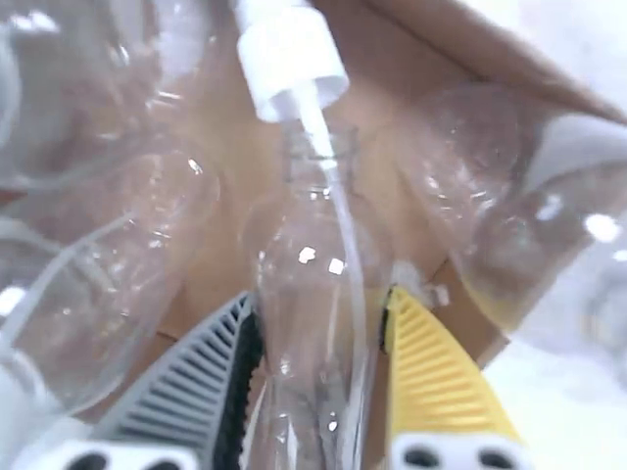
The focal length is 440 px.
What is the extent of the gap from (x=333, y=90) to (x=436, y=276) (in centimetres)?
8.9

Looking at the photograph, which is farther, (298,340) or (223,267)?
(223,267)

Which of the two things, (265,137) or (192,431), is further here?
(265,137)

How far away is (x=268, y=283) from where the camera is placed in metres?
0.118

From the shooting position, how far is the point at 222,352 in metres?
0.101

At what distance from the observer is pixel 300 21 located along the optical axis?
4.31 inches

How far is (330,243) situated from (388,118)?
5.8 centimetres

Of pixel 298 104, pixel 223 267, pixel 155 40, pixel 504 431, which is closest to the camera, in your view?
pixel 504 431

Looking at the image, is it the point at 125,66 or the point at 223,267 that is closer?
the point at 125,66

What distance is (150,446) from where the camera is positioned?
0.076 metres

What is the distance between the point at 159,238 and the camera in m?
0.164

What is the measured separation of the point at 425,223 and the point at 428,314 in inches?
2.13

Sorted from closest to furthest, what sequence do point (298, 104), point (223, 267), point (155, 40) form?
point (298, 104) → point (155, 40) → point (223, 267)

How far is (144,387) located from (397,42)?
12.2 centimetres

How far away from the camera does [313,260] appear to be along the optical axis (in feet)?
0.379

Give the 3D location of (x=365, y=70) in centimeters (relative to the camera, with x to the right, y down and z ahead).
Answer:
(1.7, -5.4, 14.4)

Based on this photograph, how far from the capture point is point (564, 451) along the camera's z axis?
21.3 cm

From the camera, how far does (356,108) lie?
5.85 inches

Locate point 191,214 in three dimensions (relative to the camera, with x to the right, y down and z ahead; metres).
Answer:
(-0.045, -0.008, 0.161)

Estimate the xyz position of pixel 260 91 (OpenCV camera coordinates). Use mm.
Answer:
(-14, -37, 112)

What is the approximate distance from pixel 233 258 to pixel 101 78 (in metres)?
0.075

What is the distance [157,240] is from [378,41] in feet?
0.341

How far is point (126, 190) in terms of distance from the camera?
6.19 inches
